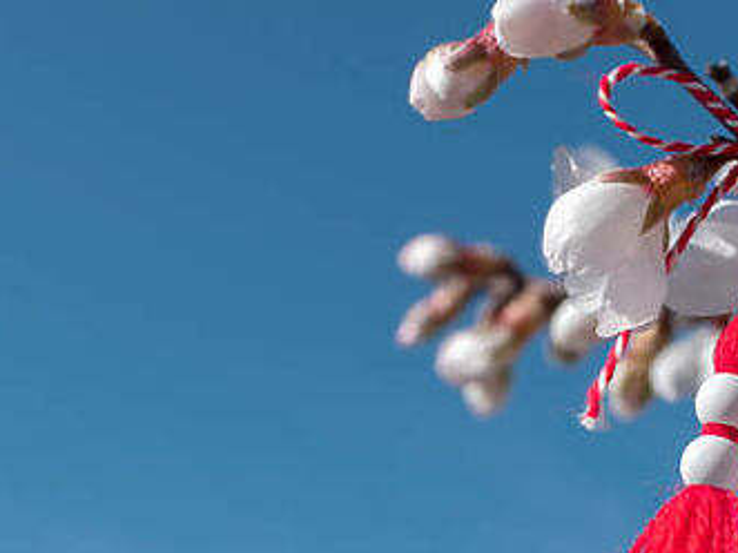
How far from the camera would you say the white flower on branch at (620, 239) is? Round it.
It's roughly 24 cm from the lens.
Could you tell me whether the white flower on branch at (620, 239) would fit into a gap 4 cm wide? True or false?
True
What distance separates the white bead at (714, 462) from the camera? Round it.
Its depth is about 23 cm.
